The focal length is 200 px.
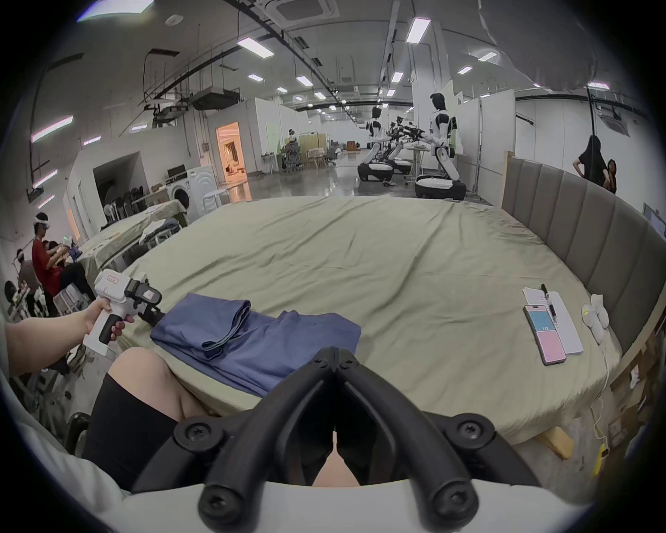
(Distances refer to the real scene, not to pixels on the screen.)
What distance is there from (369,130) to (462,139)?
187.0 centimetres

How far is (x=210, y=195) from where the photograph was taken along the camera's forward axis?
2056mm

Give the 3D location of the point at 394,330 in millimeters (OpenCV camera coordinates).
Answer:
(111, 115, 333)

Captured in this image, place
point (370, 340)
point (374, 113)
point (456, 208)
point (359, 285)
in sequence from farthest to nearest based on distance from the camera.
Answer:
point (374, 113), point (456, 208), point (359, 285), point (370, 340)

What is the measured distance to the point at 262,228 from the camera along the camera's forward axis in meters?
0.786

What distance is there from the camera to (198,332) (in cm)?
29.6

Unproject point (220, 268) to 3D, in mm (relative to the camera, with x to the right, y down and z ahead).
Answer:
(-343, 6, 544)

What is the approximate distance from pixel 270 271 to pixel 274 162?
7595mm

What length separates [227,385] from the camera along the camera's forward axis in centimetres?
25.5

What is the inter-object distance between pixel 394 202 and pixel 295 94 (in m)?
8.704

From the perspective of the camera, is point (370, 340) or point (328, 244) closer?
point (370, 340)

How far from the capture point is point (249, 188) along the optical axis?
15.888 ft

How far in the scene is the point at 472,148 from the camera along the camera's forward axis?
2496mm

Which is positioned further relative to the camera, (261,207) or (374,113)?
(374,113)

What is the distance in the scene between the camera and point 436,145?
2031 millimetres

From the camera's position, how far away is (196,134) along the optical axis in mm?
5186

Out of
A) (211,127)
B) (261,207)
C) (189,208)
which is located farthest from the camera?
(211,127)

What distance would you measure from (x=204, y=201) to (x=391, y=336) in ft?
8.801

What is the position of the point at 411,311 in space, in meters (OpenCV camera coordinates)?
(0.156, 0.089, 0.366)

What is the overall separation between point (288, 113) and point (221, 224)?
8.391 m

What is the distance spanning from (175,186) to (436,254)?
3.245m

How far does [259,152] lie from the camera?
247.26 inches

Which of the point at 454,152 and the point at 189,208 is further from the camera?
the point at 189,208
